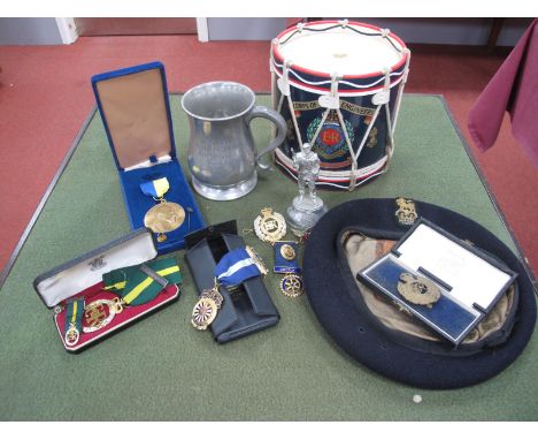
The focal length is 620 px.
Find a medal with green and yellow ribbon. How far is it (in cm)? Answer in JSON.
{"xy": [130, 290], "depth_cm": 67.5}
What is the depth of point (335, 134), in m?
0.750
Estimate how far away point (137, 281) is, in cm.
68.0
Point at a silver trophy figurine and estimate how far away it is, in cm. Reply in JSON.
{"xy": [307, 192], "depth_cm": 74.8}
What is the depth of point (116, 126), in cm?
77.9
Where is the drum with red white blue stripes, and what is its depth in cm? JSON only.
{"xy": [352, 90], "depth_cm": 71.2}
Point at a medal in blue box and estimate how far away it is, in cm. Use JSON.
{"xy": [147, 152], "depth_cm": 82.6}
